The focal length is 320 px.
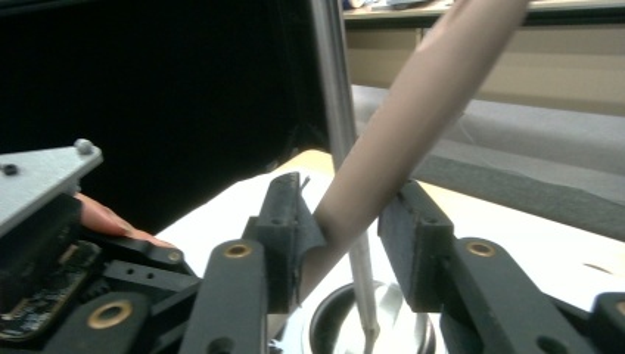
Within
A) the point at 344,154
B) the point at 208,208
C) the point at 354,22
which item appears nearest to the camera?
the point at 344,154

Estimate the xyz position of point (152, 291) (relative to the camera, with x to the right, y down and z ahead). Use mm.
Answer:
(-78, 56, 157)

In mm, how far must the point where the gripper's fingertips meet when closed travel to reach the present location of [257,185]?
503

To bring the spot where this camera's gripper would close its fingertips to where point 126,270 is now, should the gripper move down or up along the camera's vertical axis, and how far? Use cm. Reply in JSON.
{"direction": "down", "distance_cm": 4.0}

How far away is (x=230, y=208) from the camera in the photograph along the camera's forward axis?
0.56 metres

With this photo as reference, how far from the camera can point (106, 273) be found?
0.15 m

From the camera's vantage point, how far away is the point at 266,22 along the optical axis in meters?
1.23

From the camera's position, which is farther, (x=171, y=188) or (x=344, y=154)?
(x=171, y=188)

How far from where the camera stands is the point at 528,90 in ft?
4.53

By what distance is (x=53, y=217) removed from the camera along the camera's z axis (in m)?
0.14

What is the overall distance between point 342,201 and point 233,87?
3.831 feet

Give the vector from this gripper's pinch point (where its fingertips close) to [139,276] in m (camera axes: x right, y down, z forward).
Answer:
(-0.094, 0.042, 0.044)

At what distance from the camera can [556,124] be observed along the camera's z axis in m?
1.86

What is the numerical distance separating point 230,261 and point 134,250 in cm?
12.3

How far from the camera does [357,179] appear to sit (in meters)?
0.09

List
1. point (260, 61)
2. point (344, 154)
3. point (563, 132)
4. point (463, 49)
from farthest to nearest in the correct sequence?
1. point (563, 132)
2. point (260, 61)
3. point (344, 154)
4. point (463, 49)

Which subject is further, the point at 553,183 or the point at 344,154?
the point at 553,183

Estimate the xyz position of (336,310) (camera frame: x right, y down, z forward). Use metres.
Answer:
(0.028, 0.149, 0.356)

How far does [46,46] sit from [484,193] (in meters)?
1.63

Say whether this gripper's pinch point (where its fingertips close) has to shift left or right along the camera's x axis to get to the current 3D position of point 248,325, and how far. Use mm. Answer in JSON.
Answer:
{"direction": "left", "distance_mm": 19}

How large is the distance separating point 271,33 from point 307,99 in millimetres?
305

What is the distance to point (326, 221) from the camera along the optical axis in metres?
0.10

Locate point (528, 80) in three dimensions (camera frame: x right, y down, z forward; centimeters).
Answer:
(92.7, -41.3, 136.1)

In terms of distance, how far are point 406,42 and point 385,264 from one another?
4.780ft

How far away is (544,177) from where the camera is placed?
149.7cm

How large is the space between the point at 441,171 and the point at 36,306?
1722 millimetres

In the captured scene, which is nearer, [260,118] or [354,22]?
[260,118]
